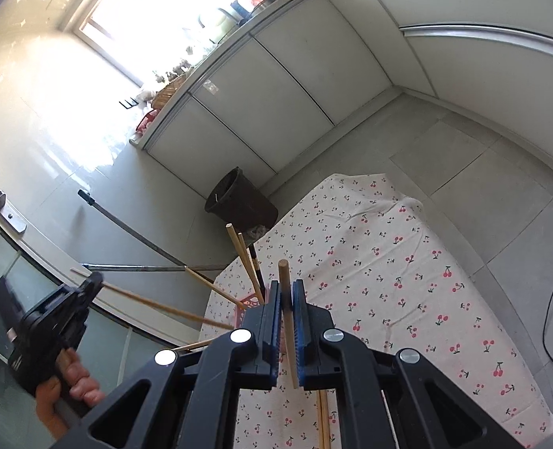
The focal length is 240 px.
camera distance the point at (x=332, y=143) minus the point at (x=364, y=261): 851 mm
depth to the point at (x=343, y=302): 368 mm
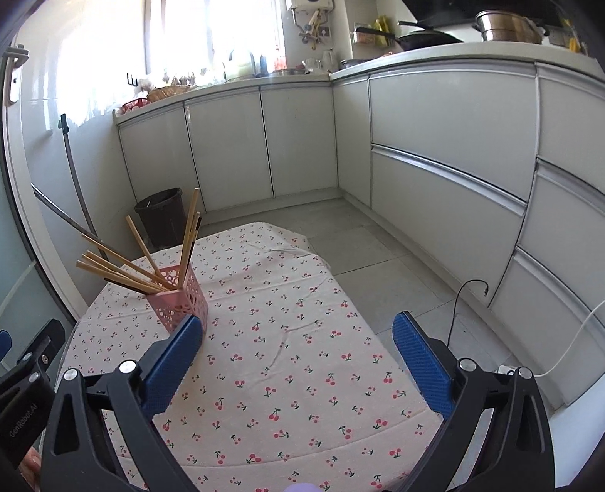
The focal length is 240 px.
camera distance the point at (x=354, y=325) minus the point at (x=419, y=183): -385 mm
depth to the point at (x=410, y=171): 761 mm
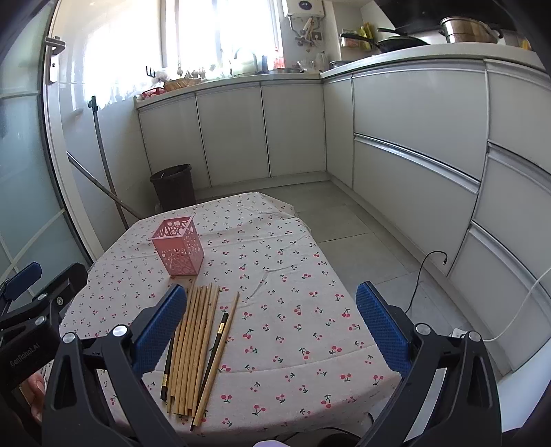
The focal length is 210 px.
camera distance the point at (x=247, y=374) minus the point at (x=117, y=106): -558 mm
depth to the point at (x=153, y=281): 397 mm
